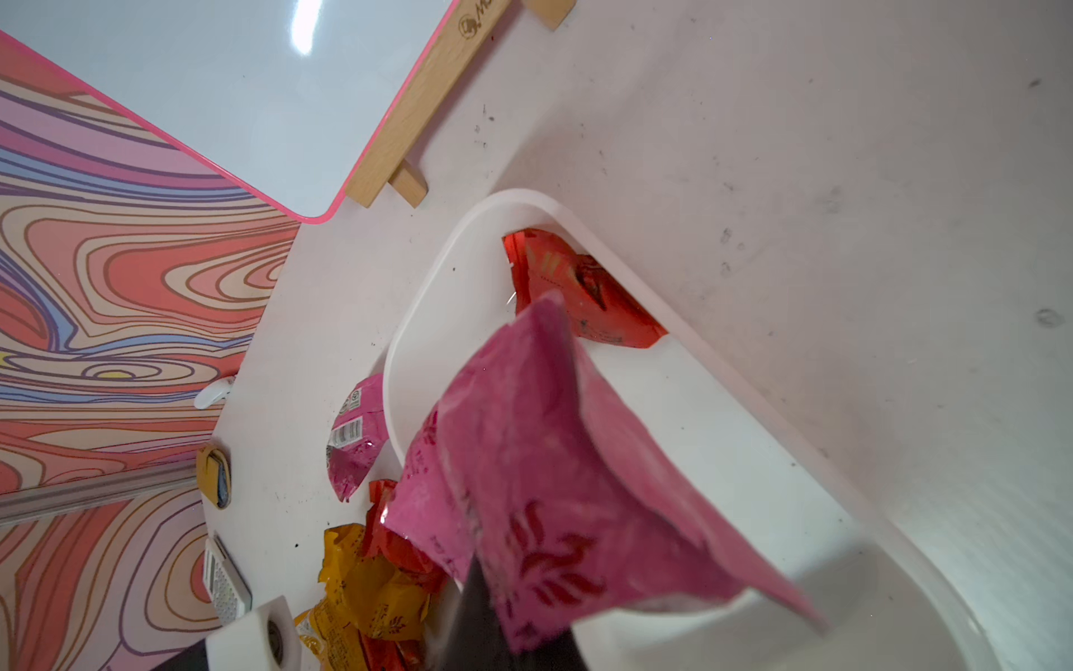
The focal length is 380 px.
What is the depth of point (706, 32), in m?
0.194
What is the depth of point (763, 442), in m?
0.173
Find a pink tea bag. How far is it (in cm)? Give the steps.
Location: (359, 427)
Endpoints: (333, 422), (380, 448)
Size in pixels = √((380 − 333)² + (448 − 422)²) = 54 px
Physical size ≈ 4.2 cm
Distance from the camera = focal length × physical size ÷ size in pixels = 380 × 4.2 ÷ 54 = 29.6 cm
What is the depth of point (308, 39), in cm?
23.4
